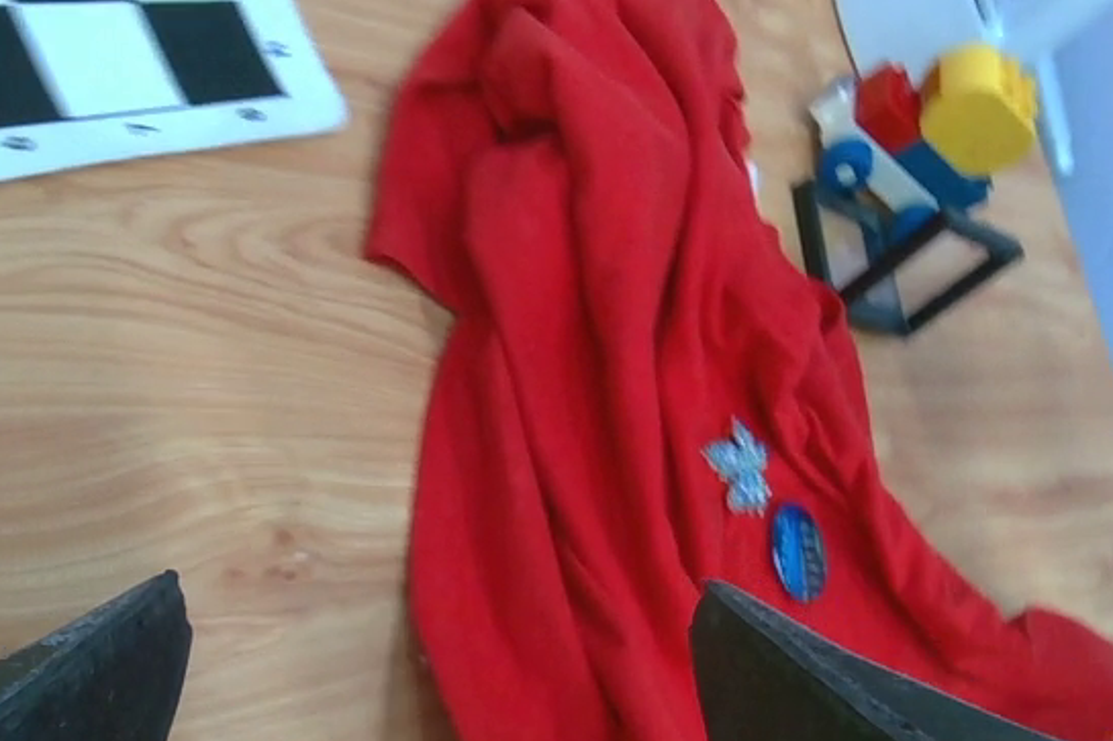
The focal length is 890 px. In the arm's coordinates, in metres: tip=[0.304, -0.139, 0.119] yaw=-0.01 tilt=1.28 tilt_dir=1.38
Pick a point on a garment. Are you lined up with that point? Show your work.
Garment: pixel (644, 333)
Spot straight below the gripper: (226, 674)
Error right in the picture ≈ 0.122 m
Error up in the picture ≈ 0.121 m
Picture right, in the arm's axes = (cos(yaw), sin(yaw)) = (cos(-0.01), sin(-0.01)) = (1.000, -0.010)
Picture up, in the arm's axes = (-sin(yaw), cos(yaw)) = (0.010, 1.000)
Move = error right × picture right + error up × picture up = 0.122 × (1.000, -0.010) + 0.121 × (0.010, 1.000) = (0.123, 0.120) m
Goal = tip + move = (0.304, -0.139) + (0.123, 0.120) = (0.427, -0.019) m
Length of the move = √(0.123² + 0.120²) = 0.172 m
Lined up (within 0.02 m)? 0.172 ≥ 0.02, so no
